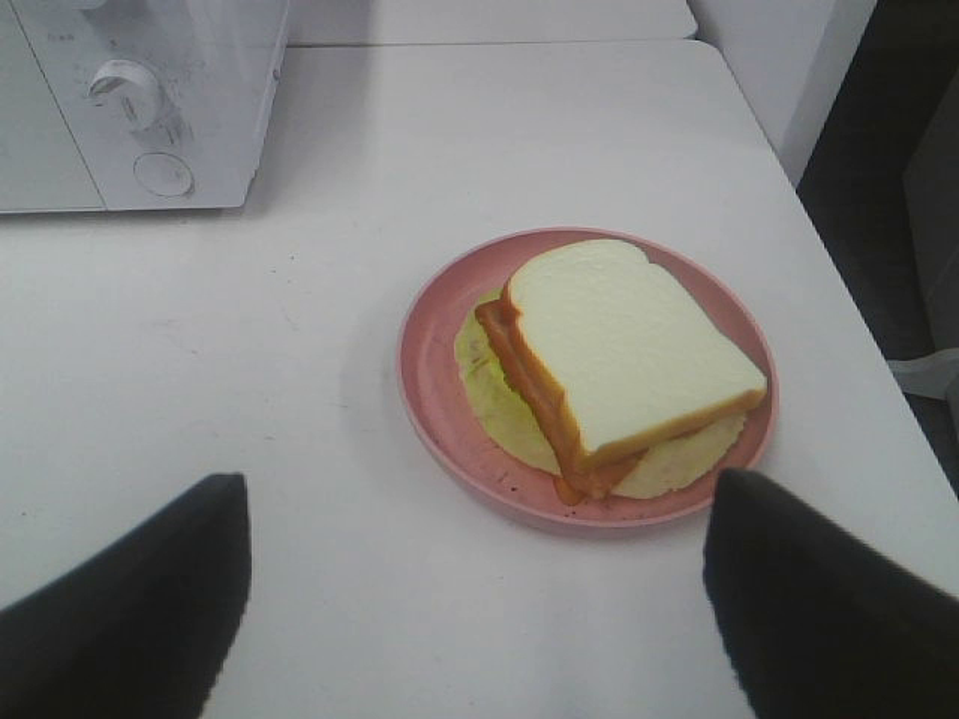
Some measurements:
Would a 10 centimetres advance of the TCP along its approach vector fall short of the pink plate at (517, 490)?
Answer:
Yes
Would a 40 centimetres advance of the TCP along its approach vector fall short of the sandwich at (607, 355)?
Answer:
No
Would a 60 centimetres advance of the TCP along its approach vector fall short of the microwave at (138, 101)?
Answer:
No
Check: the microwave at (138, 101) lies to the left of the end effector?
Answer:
Yes
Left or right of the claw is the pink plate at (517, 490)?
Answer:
Right
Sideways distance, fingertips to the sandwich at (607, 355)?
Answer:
2.8 inches to the right
